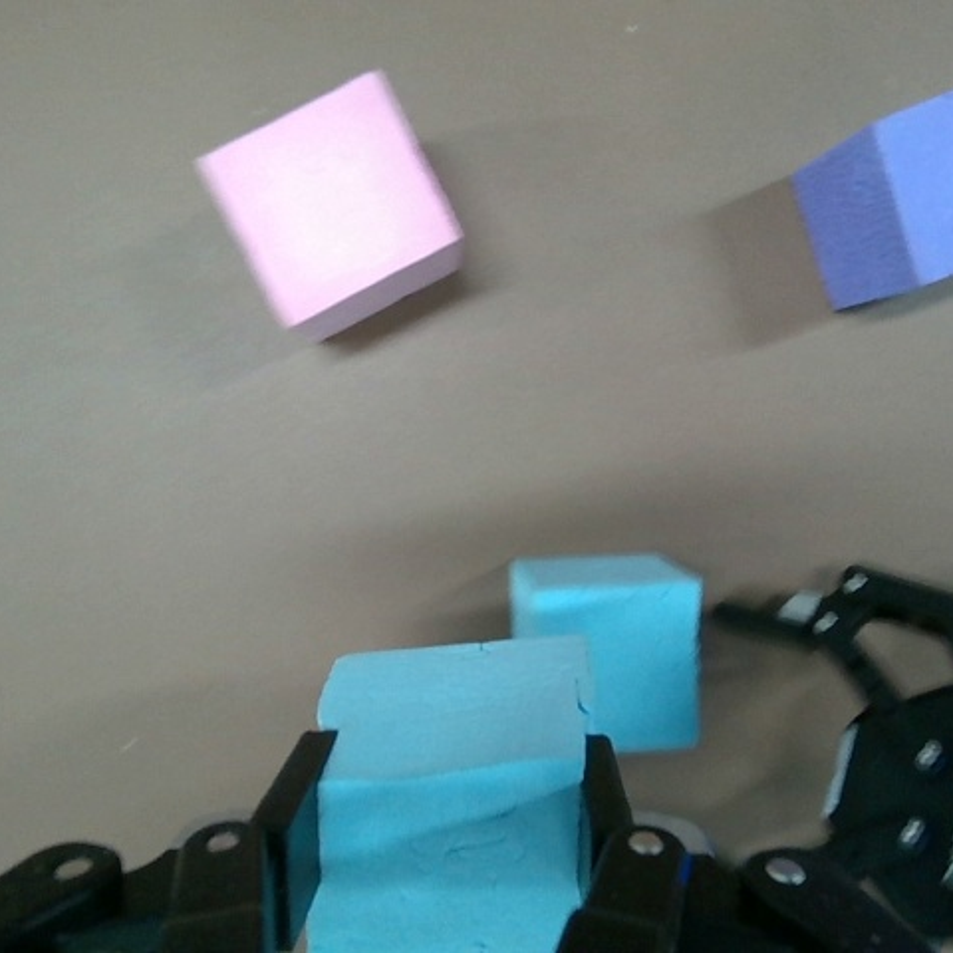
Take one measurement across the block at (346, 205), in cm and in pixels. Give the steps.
Real size ≈ 6.4 cm
Endpoints: (244, 257), (427, 164)
Size in pixels = √((427 - 244)² + (257 - 164)²) = 205 px
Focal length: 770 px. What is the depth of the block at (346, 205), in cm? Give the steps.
Distance = focal length × real size / size in pixels = 770 × 6.4 / 205 = 24.0 cm
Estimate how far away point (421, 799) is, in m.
0.14
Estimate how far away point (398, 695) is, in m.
0.17
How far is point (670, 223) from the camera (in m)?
0.31
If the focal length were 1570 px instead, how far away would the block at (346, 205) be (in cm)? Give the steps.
Distance = focal length × real size / size in pixels = 1570 × 6.4 / 205 = 49.0 cm
